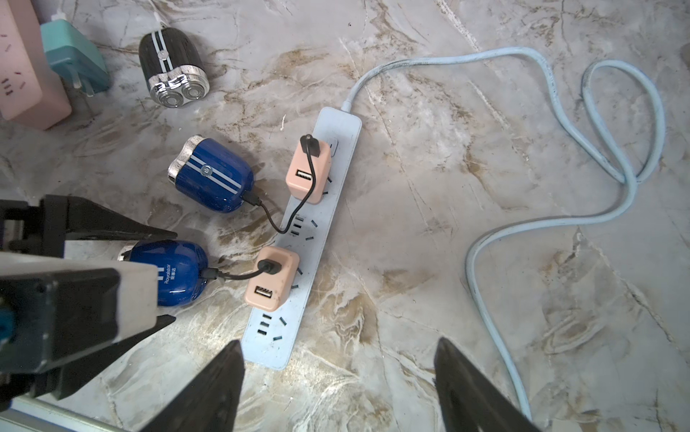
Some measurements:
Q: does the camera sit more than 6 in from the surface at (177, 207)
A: Yes.
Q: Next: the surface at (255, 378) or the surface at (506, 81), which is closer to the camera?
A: surface at (255, 378)
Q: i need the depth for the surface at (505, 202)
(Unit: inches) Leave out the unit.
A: 10.3
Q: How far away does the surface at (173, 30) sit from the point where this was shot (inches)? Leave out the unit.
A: 9.6
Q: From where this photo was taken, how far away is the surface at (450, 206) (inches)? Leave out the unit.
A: 10.2
